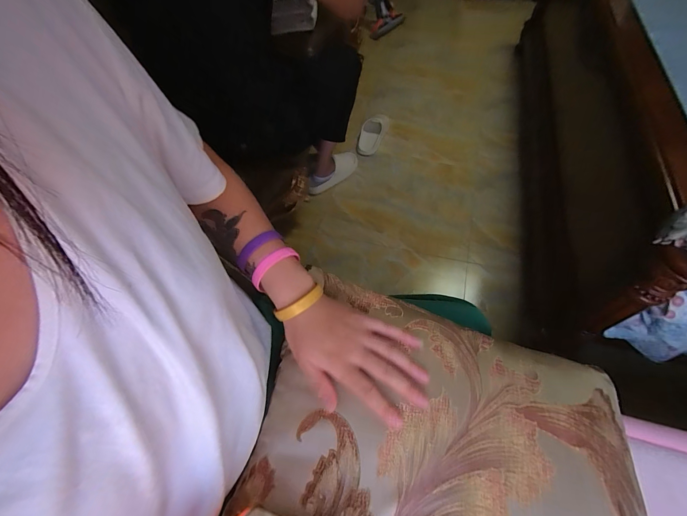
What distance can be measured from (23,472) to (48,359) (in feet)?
0.163

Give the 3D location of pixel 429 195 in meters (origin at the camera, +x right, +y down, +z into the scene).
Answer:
(0.369, -0.269, 1.364)

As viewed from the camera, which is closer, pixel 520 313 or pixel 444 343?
pixel 444 343

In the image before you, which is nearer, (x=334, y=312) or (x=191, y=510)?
(x=191, y=510)

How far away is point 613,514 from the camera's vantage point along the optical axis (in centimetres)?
29.8

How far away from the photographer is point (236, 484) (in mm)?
302

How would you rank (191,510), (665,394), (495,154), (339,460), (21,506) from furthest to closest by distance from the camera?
1. (495,154)
2. (665,394)
3. (339,460)
4. (191,510)
5. (21,506)

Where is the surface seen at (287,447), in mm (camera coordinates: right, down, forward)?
(-53, 181, 304)

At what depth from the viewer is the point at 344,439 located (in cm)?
29.6

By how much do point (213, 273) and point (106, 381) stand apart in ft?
0.308

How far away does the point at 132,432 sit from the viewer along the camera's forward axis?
0.186 metres

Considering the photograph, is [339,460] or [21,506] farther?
[339,460]

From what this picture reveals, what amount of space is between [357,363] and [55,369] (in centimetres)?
22.8

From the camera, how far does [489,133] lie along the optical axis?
5.116 feet

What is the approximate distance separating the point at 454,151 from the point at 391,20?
1176 millimetres

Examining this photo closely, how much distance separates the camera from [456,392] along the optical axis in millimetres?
323

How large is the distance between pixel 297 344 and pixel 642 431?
0.513 meters

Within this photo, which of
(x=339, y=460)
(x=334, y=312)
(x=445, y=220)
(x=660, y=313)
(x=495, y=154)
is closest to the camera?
(x=339, y=460)

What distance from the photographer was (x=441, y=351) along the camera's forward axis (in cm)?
34.8

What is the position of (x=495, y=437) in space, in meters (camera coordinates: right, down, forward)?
(0.146, 0.172, 0.304)

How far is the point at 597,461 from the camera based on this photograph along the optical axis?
0.321m

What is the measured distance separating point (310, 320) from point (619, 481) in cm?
35.2

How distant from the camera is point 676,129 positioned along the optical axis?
1.081m
